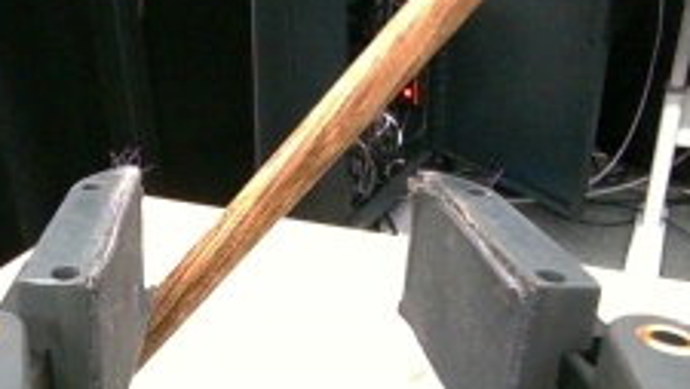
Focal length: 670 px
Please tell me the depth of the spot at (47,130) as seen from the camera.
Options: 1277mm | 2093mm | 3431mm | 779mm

1277mm

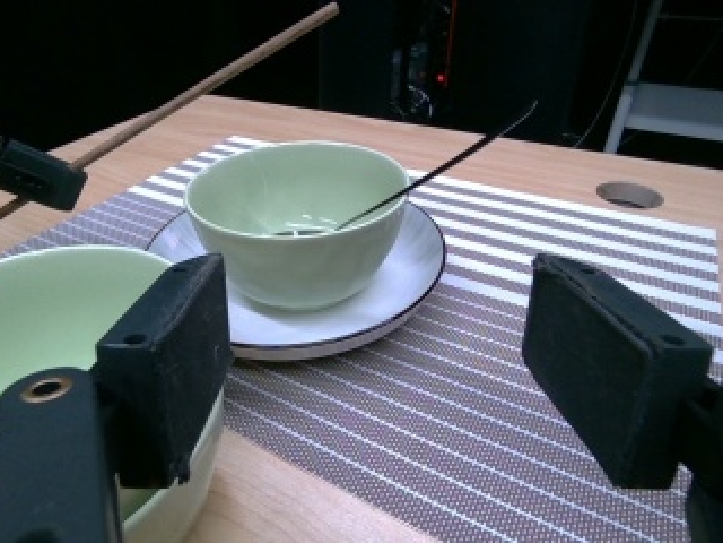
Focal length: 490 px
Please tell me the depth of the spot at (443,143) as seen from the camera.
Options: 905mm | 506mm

506mm

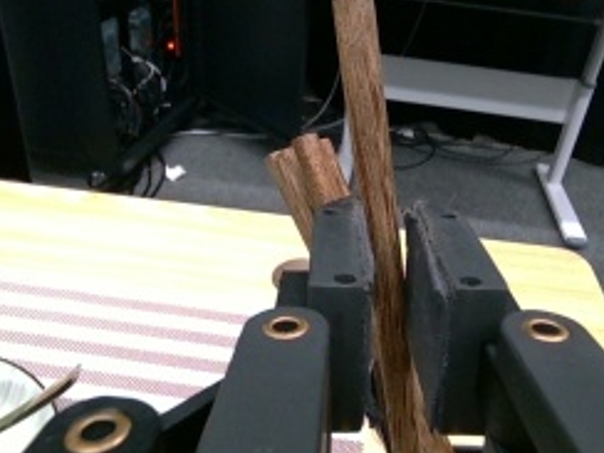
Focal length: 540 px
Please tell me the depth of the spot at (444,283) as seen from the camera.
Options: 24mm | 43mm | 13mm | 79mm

79mm

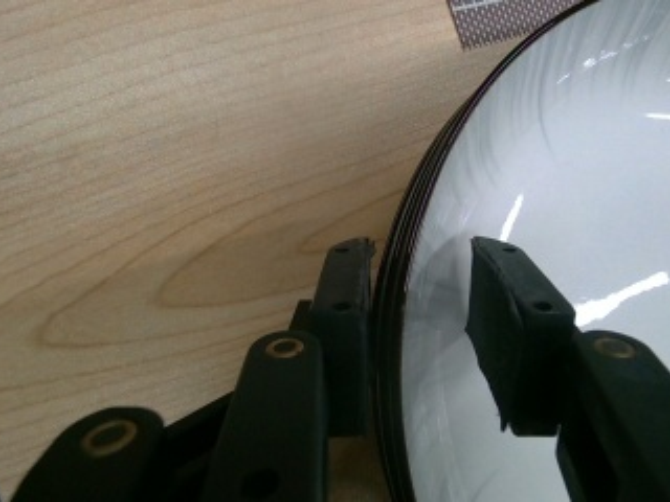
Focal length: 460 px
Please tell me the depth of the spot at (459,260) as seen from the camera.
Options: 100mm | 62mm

100mm

